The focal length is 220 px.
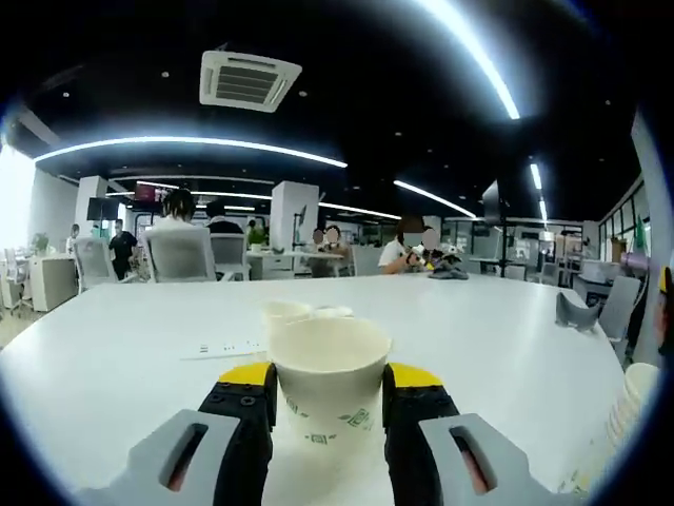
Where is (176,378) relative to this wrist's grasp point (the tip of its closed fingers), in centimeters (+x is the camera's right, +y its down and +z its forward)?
(-20.2, 9.8, 8.1)

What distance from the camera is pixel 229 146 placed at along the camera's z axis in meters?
3.291

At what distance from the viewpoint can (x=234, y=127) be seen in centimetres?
260.0

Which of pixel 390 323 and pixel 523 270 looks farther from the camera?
pixel 523 270

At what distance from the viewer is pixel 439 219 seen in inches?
199.19

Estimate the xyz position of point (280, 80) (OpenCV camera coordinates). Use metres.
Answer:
(-0.509, -1.730, 1.537)

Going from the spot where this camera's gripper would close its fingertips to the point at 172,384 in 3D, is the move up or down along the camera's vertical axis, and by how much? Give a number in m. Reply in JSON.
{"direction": "down", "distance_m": 0.100}

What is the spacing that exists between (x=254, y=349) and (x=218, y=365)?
7.3 cm

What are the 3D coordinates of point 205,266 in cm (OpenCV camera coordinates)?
(-67.7, 1.3, 103.7)

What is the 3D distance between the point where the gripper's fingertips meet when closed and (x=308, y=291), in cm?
65.5

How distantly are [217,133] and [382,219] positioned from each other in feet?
13.116

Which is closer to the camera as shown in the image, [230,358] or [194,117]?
[230,358]

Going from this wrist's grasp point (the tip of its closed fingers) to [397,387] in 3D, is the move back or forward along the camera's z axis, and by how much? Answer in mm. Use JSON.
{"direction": "back", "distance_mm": 39}

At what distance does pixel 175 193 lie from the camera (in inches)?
39.45

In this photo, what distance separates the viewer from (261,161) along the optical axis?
408.6cm

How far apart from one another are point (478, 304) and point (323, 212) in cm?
489.7

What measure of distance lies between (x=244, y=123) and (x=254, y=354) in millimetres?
3316

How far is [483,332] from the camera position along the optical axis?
40.6 cm

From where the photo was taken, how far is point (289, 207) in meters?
4.899

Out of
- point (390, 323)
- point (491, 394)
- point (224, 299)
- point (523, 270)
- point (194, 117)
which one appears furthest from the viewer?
point (523, 270)

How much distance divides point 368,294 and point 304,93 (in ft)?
7.836

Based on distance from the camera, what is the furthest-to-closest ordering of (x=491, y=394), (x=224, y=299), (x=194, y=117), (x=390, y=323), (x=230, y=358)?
(x=194, y=117)
(x=224, y=299)
(x=390, y=323)
(x=230, y=358)
(x=491, y=394)

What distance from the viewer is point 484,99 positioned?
1540mm

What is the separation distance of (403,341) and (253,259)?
90.93 inches

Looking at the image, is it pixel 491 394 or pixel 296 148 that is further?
pixel 296 148

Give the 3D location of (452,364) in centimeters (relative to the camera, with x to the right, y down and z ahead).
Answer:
(18.8, 16.0, 29.5)

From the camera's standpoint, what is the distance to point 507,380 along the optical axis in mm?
220
